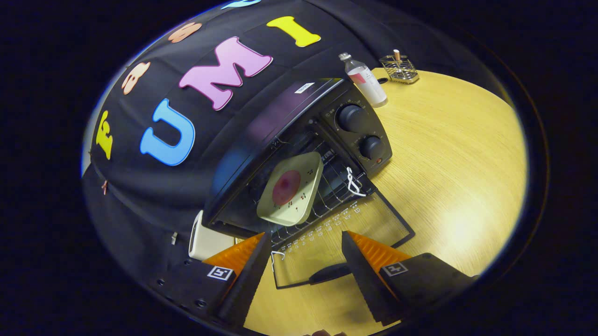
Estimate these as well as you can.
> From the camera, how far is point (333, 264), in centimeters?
Roughly 22.0 centimeters from the viewpoint.
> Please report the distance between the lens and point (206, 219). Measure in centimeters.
The depth is 19.9 centimeters.
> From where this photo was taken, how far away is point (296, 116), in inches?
It's roughly 5.9 inches from the lens.
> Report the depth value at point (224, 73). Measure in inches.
Roughly 17.8 inches.
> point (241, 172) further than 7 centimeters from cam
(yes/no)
yes
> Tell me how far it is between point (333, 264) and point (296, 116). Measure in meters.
roughly 0.268 meters
